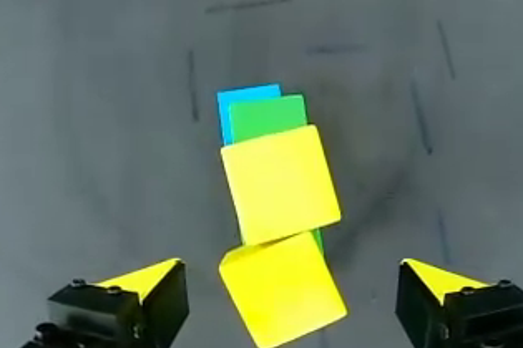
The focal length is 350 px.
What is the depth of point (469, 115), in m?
0.212
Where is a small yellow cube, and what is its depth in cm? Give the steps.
Location: (278, 173)
Endpoints: (269, 135), (293, 234)
Span in pixels = sqrt((293 - 269)^2 + (234 - 135)^2) = 102 px
Physical span ≈ 3.0 cm
Distance = focal length * physical span / span in pixels = 350 * 3.0 / 102 = 10.3 cm
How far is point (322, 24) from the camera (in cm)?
20.9
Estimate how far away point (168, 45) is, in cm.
19.4
